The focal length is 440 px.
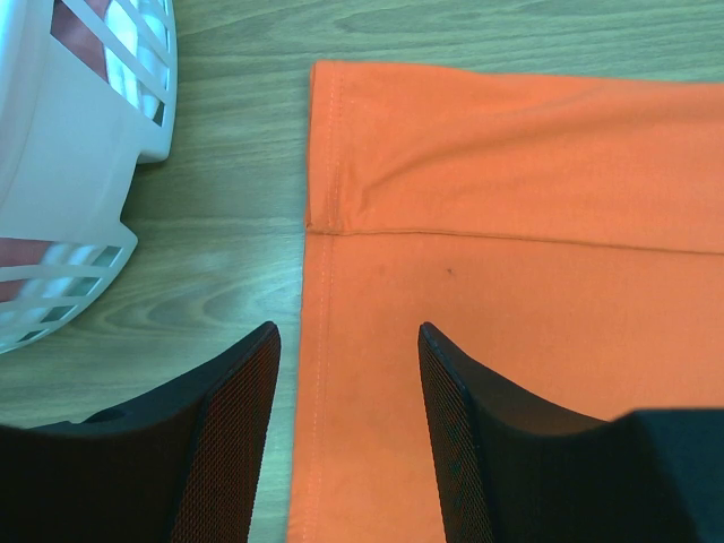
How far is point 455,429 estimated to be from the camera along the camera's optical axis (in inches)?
3.43

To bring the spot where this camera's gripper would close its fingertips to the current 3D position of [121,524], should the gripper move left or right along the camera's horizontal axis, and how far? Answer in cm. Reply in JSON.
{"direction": "left", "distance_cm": 2.6}

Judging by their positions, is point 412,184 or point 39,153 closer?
point 39,153

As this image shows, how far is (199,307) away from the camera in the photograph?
27.4 centimetres

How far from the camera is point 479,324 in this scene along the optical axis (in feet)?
0.873

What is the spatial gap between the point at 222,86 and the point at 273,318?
148 mm

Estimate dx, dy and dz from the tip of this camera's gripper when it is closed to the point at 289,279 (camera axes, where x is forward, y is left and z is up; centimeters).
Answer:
(12.3, 4.0, 1.7)

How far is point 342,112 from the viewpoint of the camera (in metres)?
0.263

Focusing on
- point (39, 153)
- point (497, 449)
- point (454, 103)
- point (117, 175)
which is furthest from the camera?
point (454, 103)

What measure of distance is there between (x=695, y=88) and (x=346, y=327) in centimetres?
25.0

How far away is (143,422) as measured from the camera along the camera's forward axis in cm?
6.9

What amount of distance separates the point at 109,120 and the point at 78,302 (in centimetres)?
10.7

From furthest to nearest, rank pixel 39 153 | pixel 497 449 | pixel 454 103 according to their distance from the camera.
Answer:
1. pixel 454 103
2. pixel 39 153
3. pixel 497 449

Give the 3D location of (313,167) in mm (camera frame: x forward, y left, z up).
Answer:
(262, 30, 64)

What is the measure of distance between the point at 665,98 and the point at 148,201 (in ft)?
1.047

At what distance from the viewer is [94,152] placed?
0.627 ft

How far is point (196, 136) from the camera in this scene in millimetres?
275

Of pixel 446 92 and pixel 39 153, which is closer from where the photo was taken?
pixel 39 153

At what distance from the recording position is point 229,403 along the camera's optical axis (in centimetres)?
9.4

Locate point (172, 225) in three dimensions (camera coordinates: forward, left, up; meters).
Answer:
(0.275, 0.120, 0.032)

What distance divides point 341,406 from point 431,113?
0.184 meters

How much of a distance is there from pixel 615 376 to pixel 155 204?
0.300 meters

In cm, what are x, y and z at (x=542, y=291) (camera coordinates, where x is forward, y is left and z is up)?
(26.5, -10.6, -0.9)

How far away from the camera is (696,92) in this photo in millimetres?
259

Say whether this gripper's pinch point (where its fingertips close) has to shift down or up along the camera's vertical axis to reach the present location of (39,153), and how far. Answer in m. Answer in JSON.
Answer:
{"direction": "up", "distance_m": 0.064}

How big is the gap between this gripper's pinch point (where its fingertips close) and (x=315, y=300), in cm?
12.3

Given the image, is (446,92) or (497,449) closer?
(497,449)
